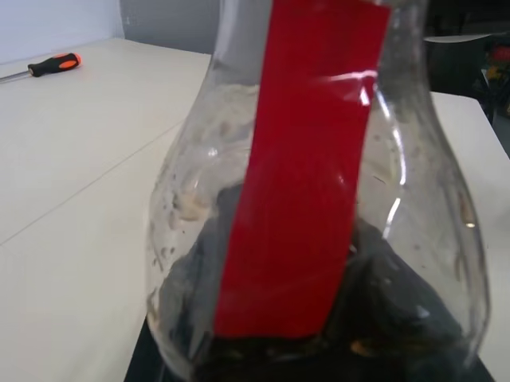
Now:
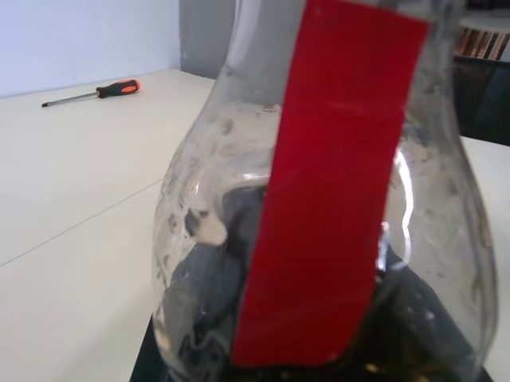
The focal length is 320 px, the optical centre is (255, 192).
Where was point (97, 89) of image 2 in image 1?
[29, 67]
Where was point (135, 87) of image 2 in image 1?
[74, 61]
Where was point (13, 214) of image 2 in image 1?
out of view
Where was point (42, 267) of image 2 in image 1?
out of view
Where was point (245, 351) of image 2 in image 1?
moved
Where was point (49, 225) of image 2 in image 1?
out of view
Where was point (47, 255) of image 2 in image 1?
out of view
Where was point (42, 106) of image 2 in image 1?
out of view
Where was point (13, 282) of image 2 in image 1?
out of view
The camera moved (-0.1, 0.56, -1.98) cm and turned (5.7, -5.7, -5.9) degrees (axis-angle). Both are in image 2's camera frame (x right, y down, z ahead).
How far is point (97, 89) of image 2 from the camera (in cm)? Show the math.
Same point in image 1: (29, 67)
Lens distortion: small
Without the rotation = (29, 67) rotated by (-5.7, 5.7, 5.9) degrees = (91, 90)
Disparity in x = 91 - 97 = -6 px, too small to triangulate
Estimated depth ~ 58.3 cm
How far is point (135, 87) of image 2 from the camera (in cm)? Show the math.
Same point in image 1: (74, 61)
Lens distortion: small
Without the rotation = (74, 61) rotated by (-5.7, 5.7, 5.9) degrees = (131, 87)
Disparity in x = 131 - 135 = -4 px, too small to triangulate
Estimated depth ~ 62.5 cm
